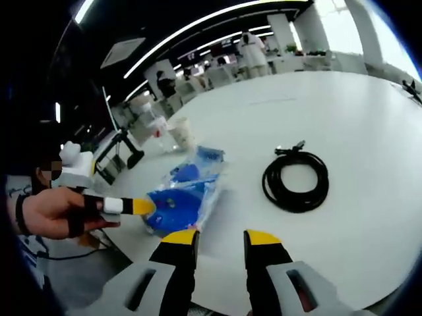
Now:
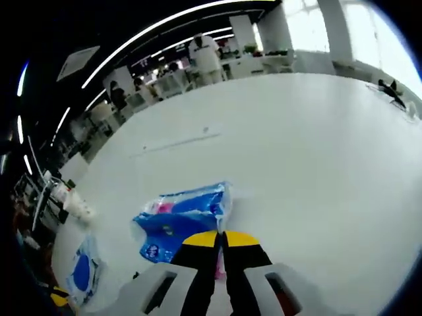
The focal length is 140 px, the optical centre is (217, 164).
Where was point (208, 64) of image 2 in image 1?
[254, 59]
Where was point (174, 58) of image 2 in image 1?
[221, 53]
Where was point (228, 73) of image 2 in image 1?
[273, 69]
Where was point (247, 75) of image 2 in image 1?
[291, 71]
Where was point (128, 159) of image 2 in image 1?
[224, 111]
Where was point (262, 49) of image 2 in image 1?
[301, 49]
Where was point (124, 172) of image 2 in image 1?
[226, 116]
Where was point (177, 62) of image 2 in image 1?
[224, 56]
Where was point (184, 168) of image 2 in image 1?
[284, 110]
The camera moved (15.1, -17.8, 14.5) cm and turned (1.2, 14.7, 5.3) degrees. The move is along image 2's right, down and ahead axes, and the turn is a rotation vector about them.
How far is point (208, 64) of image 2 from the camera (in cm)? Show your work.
In image 1: (254, 59)
Lens distortion: too large to triangulate
Depth ≈ 196.8 cm
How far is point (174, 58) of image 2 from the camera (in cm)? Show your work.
In image 1: (221, 53)
Lens distortion: too large to triangulate
Depth ≈ 225.4 cm
